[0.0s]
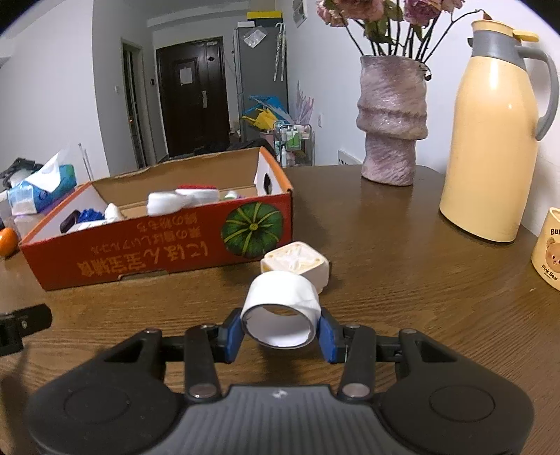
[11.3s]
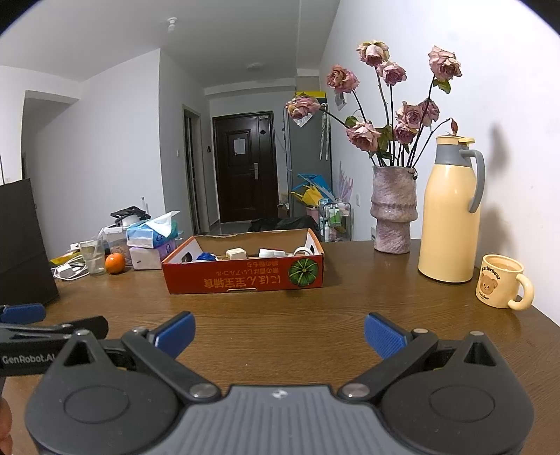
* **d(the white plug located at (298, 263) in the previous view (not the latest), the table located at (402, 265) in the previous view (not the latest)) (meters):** 0.119
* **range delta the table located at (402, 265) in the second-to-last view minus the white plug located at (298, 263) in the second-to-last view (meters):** 0.042
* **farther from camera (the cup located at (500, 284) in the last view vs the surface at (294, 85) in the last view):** surface at (294, 85) in the last view
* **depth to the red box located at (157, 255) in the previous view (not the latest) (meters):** 0.235
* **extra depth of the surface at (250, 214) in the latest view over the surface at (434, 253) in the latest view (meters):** 4.555
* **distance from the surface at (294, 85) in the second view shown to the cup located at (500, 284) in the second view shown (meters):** 4.817
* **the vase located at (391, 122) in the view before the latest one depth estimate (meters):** 0.366
